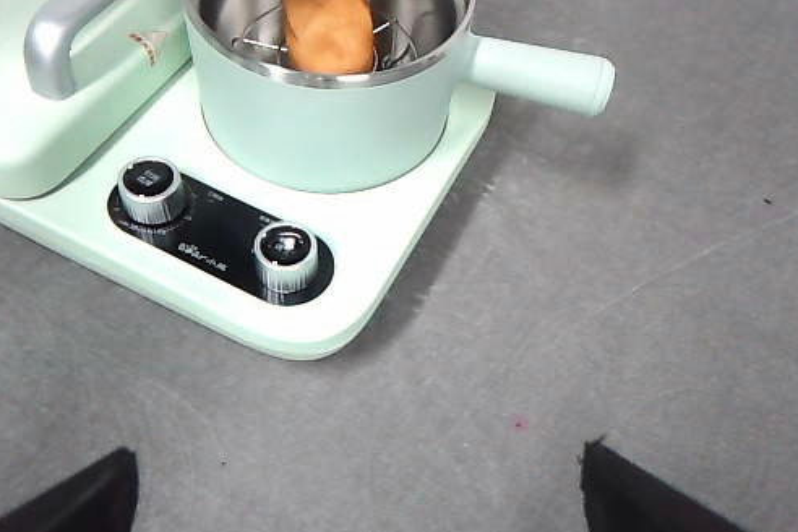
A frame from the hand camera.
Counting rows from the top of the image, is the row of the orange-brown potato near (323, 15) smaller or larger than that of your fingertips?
The row number is smaller for the orange-brown potato near (323, 15).

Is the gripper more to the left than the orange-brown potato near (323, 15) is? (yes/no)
No.

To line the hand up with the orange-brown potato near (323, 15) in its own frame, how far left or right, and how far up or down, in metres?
It's 0.019 metres left and 0.069 metres up in the gripper's frame.

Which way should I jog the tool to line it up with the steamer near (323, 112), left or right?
Left for the steamer near (323, 112).

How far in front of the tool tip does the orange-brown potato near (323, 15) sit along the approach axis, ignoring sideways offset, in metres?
Around 0.310 metres forward.

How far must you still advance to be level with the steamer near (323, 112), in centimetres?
Roughly 27.2 centimetres.

